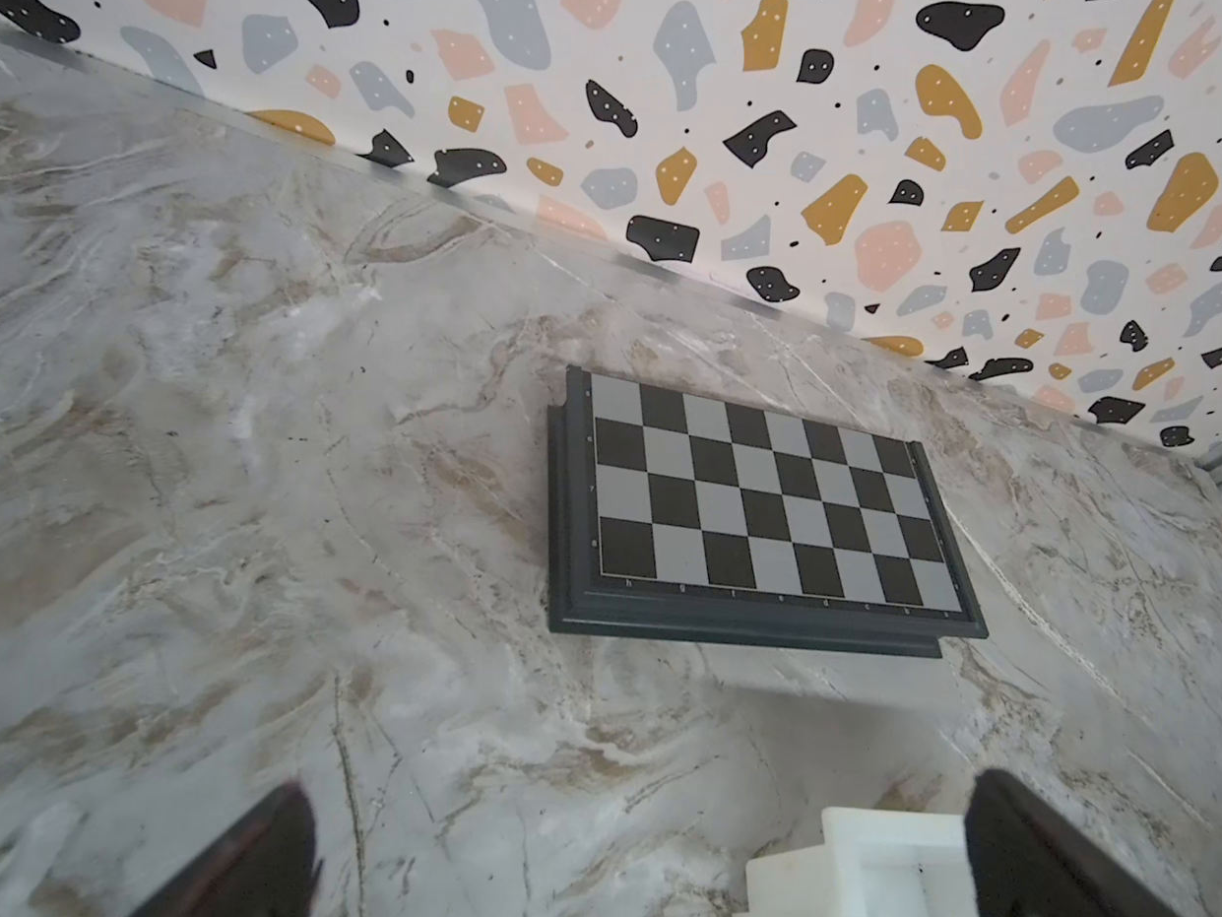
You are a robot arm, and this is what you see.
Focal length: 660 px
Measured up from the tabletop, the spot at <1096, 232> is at 13.5cm.
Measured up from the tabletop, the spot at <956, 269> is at 6.7cm.
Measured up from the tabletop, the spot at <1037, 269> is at 9.3cm.
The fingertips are 19.8cm off the tabletop.
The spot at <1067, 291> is 8.6cm above the tabletop.
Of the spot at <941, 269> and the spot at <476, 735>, the spot at <941, 269> is higher.
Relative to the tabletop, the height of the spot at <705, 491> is 3.7cm.
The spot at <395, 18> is 7.5cm above the tabletop.
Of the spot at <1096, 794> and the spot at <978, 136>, the spot at <978, 136> is higher.
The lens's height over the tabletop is 29.6cm.
